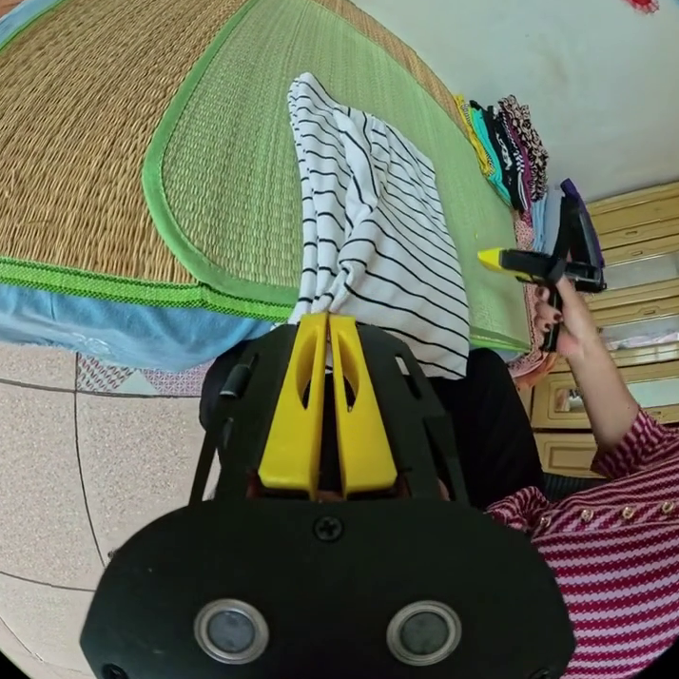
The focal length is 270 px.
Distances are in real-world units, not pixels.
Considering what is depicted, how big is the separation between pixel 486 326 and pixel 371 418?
0.50 m

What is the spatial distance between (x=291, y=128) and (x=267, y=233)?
0.14m

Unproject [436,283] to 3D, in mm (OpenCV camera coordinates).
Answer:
(115, -65, 302)

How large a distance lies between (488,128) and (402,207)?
2.779ft

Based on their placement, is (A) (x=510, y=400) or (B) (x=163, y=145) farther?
(A) (x=510, y=400)

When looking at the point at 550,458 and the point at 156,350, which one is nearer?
the point at 156,350

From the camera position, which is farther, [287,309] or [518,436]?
[518,436]

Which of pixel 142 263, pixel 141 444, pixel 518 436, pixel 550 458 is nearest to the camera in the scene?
pixel 142 263

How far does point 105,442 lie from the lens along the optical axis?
1.534 feet

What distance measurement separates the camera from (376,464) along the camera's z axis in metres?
0.07

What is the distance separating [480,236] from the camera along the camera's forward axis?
22.38 inches

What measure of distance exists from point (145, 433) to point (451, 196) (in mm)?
894

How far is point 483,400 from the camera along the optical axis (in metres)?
0.42

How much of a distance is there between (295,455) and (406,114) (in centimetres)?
63.4

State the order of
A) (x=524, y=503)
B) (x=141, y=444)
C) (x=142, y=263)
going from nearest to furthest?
1. (x=142, y=263)
2. (x=524, y=503)
3. (x=141, y=444)

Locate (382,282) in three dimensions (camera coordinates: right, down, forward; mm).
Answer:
(39, -50, 234)

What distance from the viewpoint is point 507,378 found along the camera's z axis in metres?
0.47

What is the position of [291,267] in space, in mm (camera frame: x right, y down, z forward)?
(-39, -58, 211)

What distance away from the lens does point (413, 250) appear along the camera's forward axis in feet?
0.93

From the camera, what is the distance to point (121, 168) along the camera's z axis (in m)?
0.13

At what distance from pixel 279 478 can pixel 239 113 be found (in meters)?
0.30

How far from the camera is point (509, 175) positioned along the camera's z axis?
688 millimetres

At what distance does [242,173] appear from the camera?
19.3 cm
